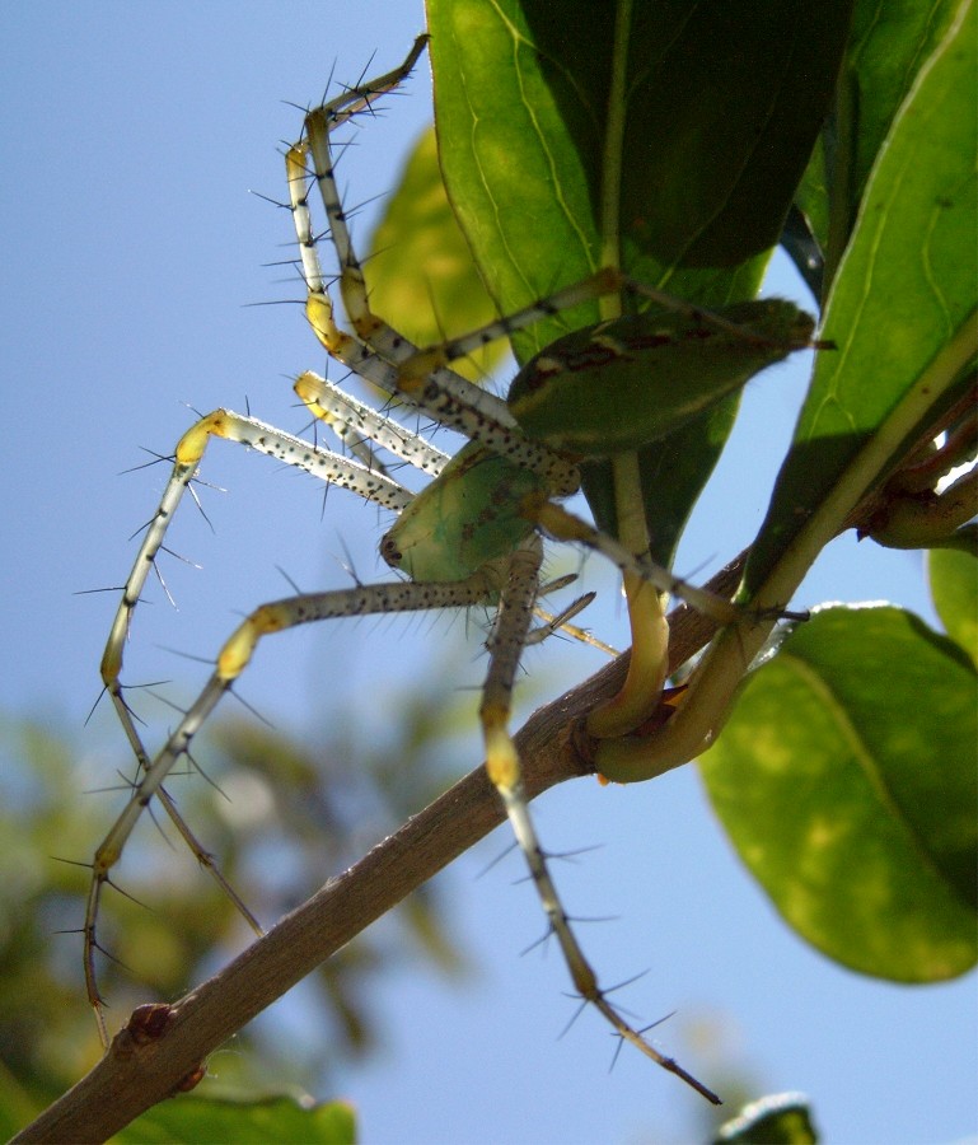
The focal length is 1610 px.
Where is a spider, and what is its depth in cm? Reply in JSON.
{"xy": [458, 503], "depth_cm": 7.1}
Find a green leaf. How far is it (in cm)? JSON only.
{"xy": [429, 263], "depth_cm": 8.7}
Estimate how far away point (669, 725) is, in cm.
5.7
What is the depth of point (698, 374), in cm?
5.7
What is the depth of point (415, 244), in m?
0.087
